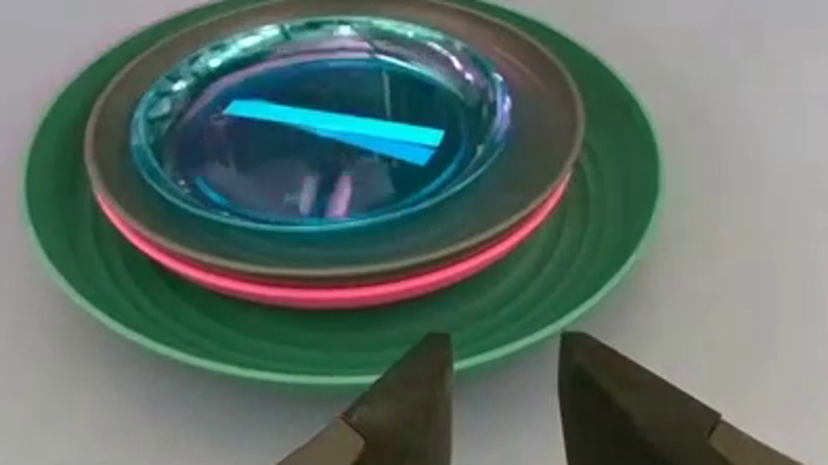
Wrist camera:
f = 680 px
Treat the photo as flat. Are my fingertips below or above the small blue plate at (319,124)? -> The fingertips appear below the small blue plate at (319,124) in the photo.
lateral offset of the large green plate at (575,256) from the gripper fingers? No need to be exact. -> To line the gripper up with the large green plate at (575,256), it needs to move 4cm right.
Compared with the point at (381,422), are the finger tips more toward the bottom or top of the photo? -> The finger tips are nearer the top of the photo than the point at (381,422).
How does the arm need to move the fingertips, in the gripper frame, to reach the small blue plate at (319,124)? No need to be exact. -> Along the gripper's own axes, the small blue plate at (319,124) is offset from the fingertips by 6cm left, 0cm up and 19cm forward.
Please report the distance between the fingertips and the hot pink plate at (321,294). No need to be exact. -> The hot pink plate at (321,294) lies roughly 12cm from the fingertips.
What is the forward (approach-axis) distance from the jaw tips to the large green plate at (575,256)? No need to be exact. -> Depth-wise, along the approach, the large green plate at (575,256) lies in front of the fingers by 13cm.
